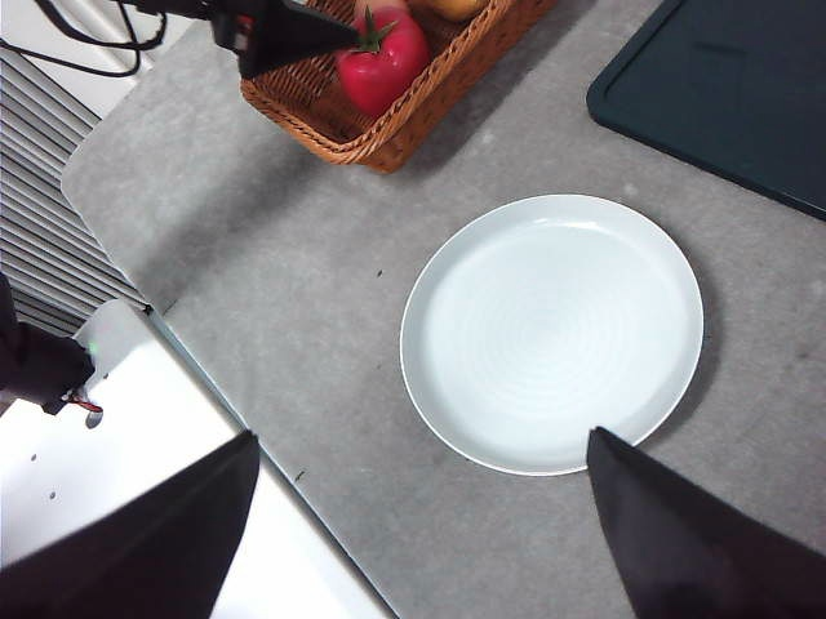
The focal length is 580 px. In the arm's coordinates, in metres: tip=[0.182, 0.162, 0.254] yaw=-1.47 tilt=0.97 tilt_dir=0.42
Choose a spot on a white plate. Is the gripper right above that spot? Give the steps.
White plate: pixel (551, 323)
Where the gripper would land: (607, 570)
Offset right in the image ~ -0.011 m
Offset up in the image ~ 0.143 m
Image right, in the arm's axes = (cos(yaw), sin(yaw)) = (cos(-1.47), sin(-1.47)) = (0.101, -0.995)
Image up, in the arm's axes = (-sin(yaw), cos(yaw)) = (0.995, 0.101)
Move = offset right * image right + offset up * image up = -0.011 * (0.101, -0.995) + 0.143 * (0.995, 0.101) = (0.141, 0.025) m
New position = tip + move = (0.182, 0.162) + (0.141, 0.025) = (0.323, 0.187) m
Distance to move = sqrt(0.141**2 + 0.025**2) = 0.143 m
Lined up (within 0.02 m)? 0.143 >= 0.02, so no
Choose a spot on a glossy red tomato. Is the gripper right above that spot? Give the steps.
Glossy red tomato: pixel (377, 70)
Where the gripper would land: (607, 570)
Offset right in the image ~ -0.105 m
Offset up in the image ~ 0.343 m
Image right, in the arm's axes = (cos(yaw), sin(yaw)) = (cos(-1.47), sin(-1.47)) = (0.101, -0.995)
Image up, in the arm's axes = (-sin(yaw), cos(yaw)) = (0.995, 0.101)
Move = offset right * image right + offset up * image up = -0.105 * (0.101, -0.995) + 0.343 * (0.995, 0.101) = (0.331, 0.139) m
New position = tip + move = (0.182, 0.162) + (0.331, 0.139) = (0.513, 0.301) m
Distance to move = sqrt(0.331**2 + 0.139**2) = 0.359 m
Lined up (within 0.02 m)? 0.359 >= 0.02, so no
